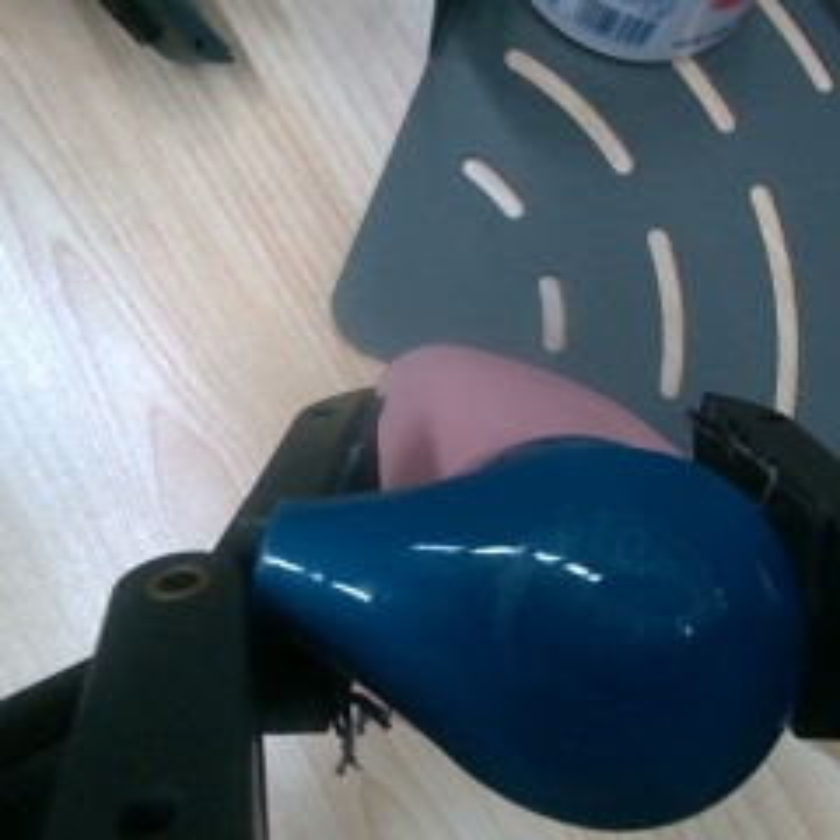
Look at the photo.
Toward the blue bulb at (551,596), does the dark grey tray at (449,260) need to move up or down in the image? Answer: down
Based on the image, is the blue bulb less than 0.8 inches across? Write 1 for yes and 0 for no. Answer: 0
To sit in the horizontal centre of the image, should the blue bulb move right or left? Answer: left
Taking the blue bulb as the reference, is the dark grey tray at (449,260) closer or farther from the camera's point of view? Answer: farther
